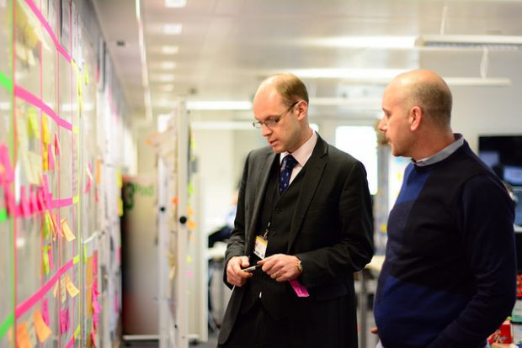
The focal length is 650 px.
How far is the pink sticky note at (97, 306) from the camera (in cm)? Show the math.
Edge pixels: (95, 299), (97, 313)
Actual size: about 8.0 cm
Apparent size = sqrt((97 - 95)^2 + (313 - 299)^2) = 14 px
Depth = focal length * actual size / apparent size = 650 * 8.0 / 14 = 371.4 cm
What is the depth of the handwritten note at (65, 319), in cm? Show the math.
Edge pixels: (64, 308), (64, 332)
Actual size: about 9.3 cm
Apparent size = 332 - 308 = 24 px
Depth = focal length * actual size / apparent size = 650 * 9.3 / 24 = 251.9 cm
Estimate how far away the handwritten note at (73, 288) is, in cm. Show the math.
Edge pixels: (65, 277), (78, 293)
Actual size: about 8.2 cm
Apparent size = sqrt((78 - 65)^2 + (293 - 277)^2) = 21 px
Depth = focal length * actual size / apparent size = 650 * 8.2 / 21 = 253.8 cm
